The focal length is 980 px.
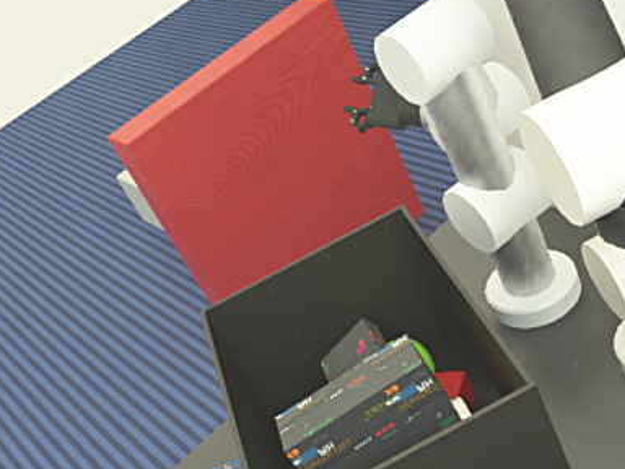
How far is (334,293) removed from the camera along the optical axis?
131.9 centimetres

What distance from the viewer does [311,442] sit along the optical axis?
3.389 feet

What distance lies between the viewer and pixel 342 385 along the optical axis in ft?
3.508

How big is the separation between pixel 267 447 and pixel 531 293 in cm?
40.9

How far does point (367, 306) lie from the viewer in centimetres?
134.2

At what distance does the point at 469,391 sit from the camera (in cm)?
125.9

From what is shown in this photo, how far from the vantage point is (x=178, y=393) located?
2.856 m

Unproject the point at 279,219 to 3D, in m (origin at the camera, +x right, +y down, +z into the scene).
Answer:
(-0.092, -0.044, 2.738)

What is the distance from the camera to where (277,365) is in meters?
1.351

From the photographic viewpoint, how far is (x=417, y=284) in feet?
4.413

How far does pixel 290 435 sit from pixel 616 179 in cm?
48.7

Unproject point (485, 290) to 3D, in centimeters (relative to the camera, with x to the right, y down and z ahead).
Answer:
(24.4, 7.9, 137.9)

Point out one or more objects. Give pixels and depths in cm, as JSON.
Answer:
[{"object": "box", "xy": [365, 417], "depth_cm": 103.4}]
